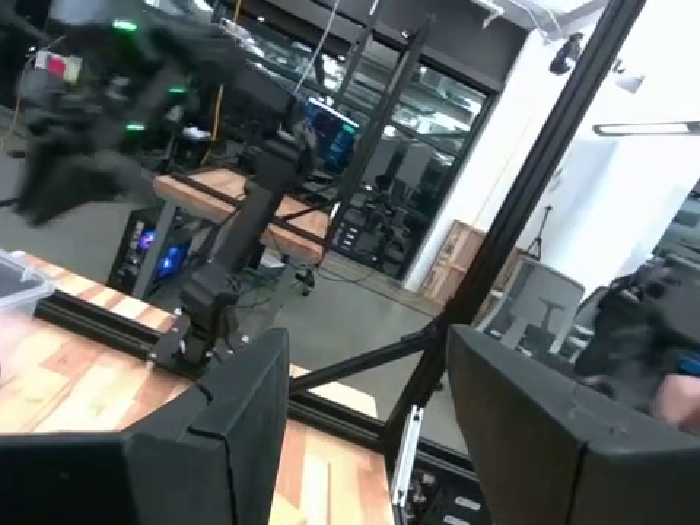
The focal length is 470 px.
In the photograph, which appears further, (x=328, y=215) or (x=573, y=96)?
(x=328, y=215)

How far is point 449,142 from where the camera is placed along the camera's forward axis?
5135 millimetres

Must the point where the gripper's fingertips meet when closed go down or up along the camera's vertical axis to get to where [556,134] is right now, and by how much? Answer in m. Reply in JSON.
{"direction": "up", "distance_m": 0.202}

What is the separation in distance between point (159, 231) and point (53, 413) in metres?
1.552

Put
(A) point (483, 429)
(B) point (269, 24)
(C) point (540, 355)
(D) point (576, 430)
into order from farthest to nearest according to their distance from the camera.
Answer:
(B) point (269, 24)
(C) point (540, 355)
(A) point (483, 429)
(D) point (576, 430)

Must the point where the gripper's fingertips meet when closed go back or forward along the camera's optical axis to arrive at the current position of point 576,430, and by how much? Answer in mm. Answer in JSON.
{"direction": "back", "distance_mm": 46}

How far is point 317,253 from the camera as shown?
6.498ft

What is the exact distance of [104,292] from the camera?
88.7 centimetres

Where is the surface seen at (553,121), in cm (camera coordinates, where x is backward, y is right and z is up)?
(-68.5, 28.9, 20.1)

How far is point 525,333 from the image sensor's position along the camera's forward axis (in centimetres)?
309.8

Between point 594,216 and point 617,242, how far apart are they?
1.017 ft

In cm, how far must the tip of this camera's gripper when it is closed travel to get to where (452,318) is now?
65.9

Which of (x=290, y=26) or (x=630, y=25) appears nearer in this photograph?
(x=630, y=25)

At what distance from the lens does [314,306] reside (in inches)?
153.10

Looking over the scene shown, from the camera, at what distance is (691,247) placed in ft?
15.438

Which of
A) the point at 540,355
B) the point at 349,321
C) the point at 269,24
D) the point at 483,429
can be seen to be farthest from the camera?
the point at 269,24

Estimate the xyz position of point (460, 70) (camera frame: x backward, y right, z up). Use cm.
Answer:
(-492.5, 113.0, 197.6)

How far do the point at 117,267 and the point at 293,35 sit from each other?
3167 millimetres

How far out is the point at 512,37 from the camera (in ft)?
15.876

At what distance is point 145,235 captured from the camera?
2557 millimetres

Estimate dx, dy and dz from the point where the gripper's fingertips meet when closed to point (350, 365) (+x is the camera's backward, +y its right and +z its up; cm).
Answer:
(-65.4, -0.5, -14.6)

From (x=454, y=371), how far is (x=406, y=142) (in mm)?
5264

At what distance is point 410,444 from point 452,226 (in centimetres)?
472.6

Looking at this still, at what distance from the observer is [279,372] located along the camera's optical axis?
8.7 centimetres

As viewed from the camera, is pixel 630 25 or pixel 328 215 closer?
pixel 630 25

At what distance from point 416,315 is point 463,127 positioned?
206.2 centimetres

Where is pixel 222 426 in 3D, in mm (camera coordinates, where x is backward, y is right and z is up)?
(-61, -17, -22)
